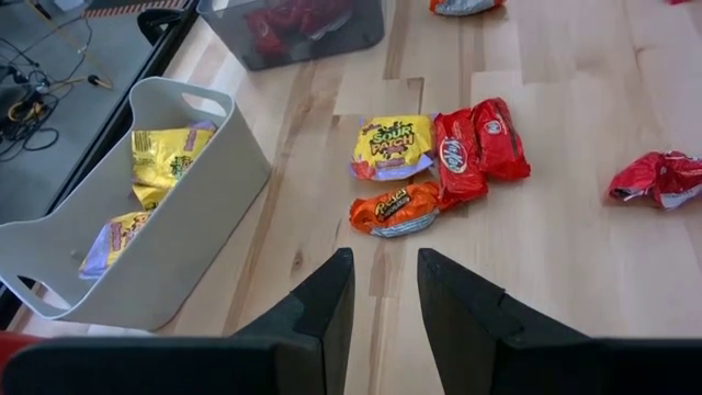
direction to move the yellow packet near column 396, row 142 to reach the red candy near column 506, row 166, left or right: right
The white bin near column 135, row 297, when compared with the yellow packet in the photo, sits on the left.
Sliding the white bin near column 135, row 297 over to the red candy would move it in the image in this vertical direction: up.
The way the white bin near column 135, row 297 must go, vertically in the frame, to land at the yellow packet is up.
